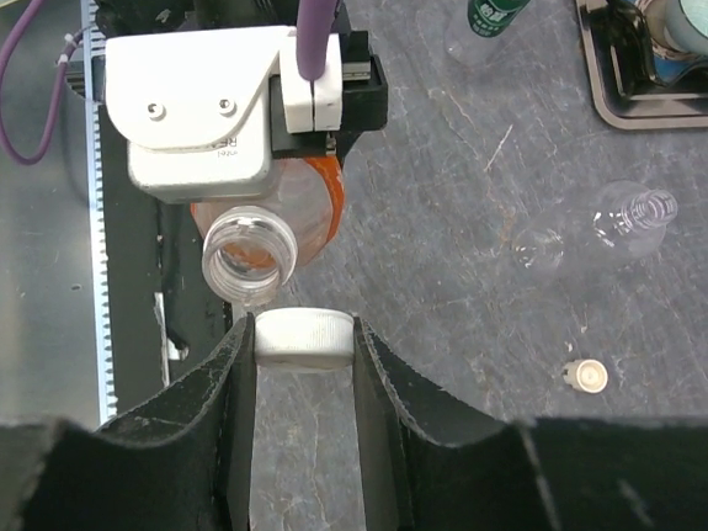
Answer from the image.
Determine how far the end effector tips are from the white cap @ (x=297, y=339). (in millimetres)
about 14 mm
